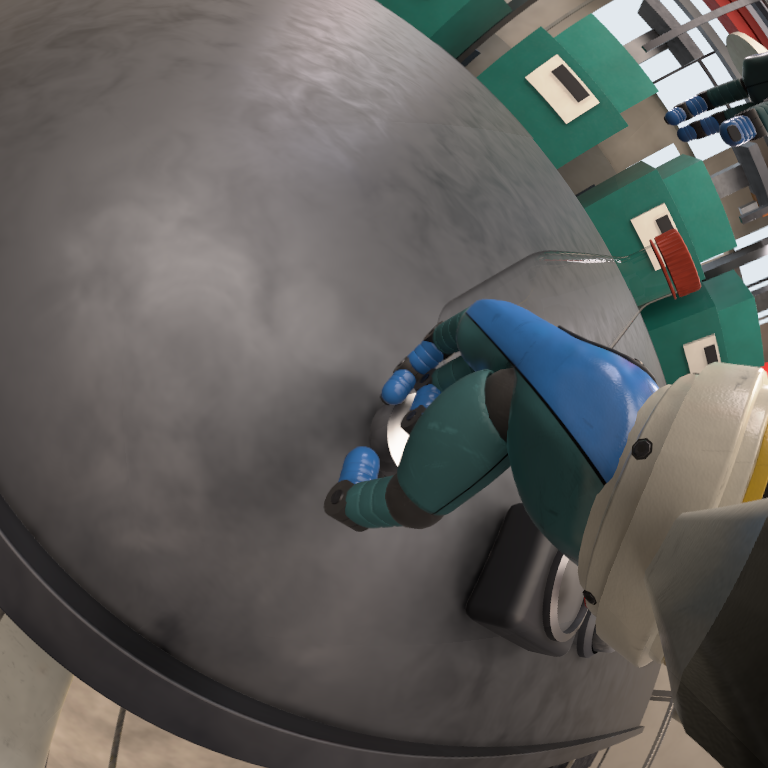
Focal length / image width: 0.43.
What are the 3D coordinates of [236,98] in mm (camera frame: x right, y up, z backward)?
(-127, 245, -191)

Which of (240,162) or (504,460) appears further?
(240,162)

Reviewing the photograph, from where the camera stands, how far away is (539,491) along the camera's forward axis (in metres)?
0.063

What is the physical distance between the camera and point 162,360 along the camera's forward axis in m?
0.132

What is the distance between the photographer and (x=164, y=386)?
5.12 inches

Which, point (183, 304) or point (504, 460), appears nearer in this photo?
point (504, 460)

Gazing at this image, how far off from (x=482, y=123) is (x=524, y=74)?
2.721m

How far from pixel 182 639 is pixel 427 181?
41.4 centimetres

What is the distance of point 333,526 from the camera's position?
0.527ft

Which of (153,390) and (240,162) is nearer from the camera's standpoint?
(153,390)

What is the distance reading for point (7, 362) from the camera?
0.081 metres

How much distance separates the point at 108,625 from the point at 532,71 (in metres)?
3.580

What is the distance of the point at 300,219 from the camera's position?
19.9 centimetres

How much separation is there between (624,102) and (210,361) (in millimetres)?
3556

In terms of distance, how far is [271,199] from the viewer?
189 mm

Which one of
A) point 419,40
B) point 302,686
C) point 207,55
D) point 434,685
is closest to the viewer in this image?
point 302,686

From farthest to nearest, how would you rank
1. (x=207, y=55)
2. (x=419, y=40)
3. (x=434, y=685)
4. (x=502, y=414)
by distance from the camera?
(x=419, y=40) > (x=207, y=55) > (x=434, y=685) > (x=502, y=414)

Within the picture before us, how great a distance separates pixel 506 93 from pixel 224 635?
3560 millimetres

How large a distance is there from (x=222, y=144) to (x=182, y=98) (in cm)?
7.4

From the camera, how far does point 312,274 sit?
7.63 inches

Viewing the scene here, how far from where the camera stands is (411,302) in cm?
23.8

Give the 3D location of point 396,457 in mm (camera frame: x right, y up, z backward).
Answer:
(7, -39, -173)

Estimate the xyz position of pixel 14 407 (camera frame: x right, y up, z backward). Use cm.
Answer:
(-16.4, -1.0, -8.1)
